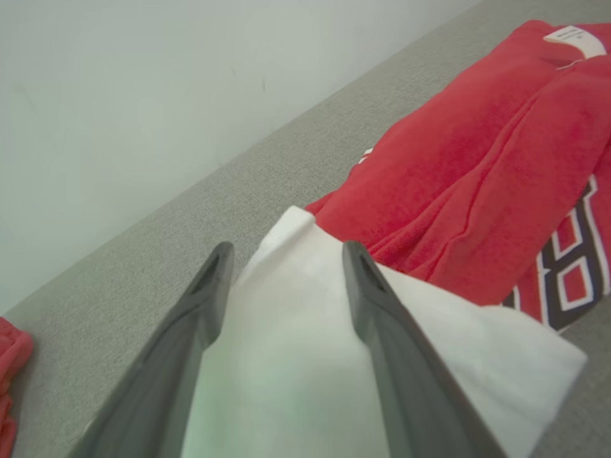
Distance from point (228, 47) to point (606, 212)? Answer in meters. Close to 0.431 m.
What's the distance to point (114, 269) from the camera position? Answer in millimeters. It's about 265 mm away.
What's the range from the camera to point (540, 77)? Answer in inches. Somewhere near 6.8 in.
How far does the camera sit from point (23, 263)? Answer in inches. About 16.1 in from the camera.
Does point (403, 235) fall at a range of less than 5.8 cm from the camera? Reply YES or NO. NO
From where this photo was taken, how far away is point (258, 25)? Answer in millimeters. Depth: 410 mm.
